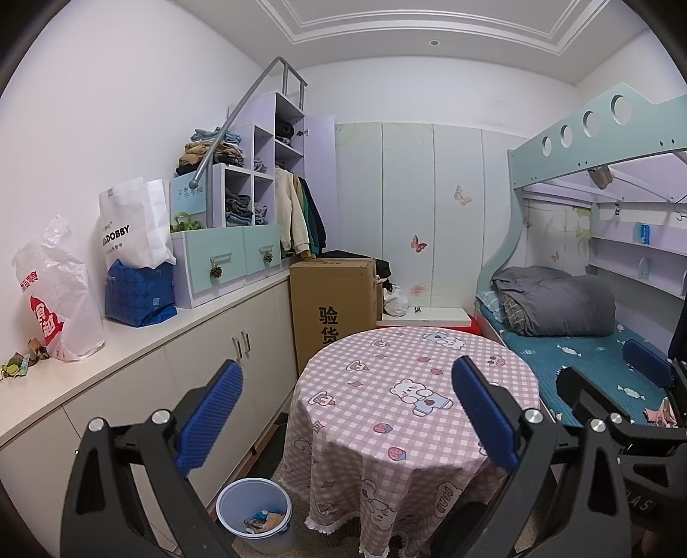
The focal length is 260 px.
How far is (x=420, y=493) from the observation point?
1.129 ft

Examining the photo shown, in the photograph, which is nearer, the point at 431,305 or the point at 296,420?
the point at 296,420

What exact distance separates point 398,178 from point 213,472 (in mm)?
2106

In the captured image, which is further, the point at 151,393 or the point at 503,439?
the point at 151,393

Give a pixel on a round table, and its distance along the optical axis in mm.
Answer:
(412,386), 522 mm

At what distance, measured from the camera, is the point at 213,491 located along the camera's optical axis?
27.68 inches

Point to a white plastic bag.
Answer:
(56, 301)

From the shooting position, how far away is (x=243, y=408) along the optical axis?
0.999 metres

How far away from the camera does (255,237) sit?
126.4cm

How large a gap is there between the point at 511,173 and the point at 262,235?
6.087 ft

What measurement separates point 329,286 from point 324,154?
110.4cm

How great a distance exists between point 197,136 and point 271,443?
1625mm

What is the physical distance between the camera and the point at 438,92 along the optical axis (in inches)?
63.48

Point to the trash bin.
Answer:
(254, 507)

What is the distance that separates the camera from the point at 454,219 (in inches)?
72.34

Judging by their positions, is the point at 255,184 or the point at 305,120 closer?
the point at 255,184

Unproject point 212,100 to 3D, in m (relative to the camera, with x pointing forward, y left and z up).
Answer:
(1.191, 0.842, 1.174)

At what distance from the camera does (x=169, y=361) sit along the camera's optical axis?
2.071 feet

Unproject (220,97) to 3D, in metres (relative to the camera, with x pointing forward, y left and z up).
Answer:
(1.260, 0.825, 1.250)

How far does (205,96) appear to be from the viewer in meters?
1.126
